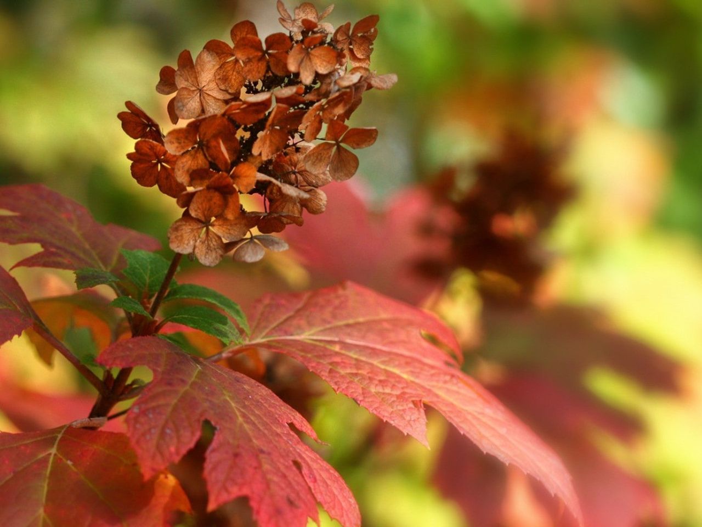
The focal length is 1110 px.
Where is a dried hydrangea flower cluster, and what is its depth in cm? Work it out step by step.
Pixel: (501, 217)
Opposite edges: (483, 296), (536, 140)
Span in the image = √((536 - 483)² + (296 - 140)²) = 165 px
Real span ≈ 12.7 cm
Depth = focal length × real span / span in the image = 1110 × 12.7 / 165 = 85.4 cm
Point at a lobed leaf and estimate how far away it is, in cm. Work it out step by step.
Pixel: (210, 298)
Opposite edges: (173, 286), (245, 315)
Span in the image = √((245 - 173)² + (315 - 286)²) = 78 px
Real span ≈ 3.5 cm
Depth = focal length × real span / span in the image = 1110 × 3.5 / 78 = 49.8 cm
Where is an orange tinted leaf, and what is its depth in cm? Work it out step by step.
Pixel: (73, 318)
Opposite edges: (29, 332), (111, 312)
Span in the image = √((111 - 29)² + (332 - 312)²) = 84 px
Real span ≈ 4.4 cm
Depth = focal length × real span / span in the image = 1110 × 4.4 / 84 = 58.1 cm
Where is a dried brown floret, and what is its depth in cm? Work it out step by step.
Pixel: (338, 152)
Opposite edges: (312, 171), (374, 128)
Span in the image = √((374 - 312)² + (171 - 128)²) = 75 px
Real span ≈ 3.2 cm
Depth = focal length × real span / span in the image = 1110 × 3.2 / 75 = 47.4 cm
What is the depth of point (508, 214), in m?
0.851
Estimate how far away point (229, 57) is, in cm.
46.3
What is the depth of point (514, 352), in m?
0.927
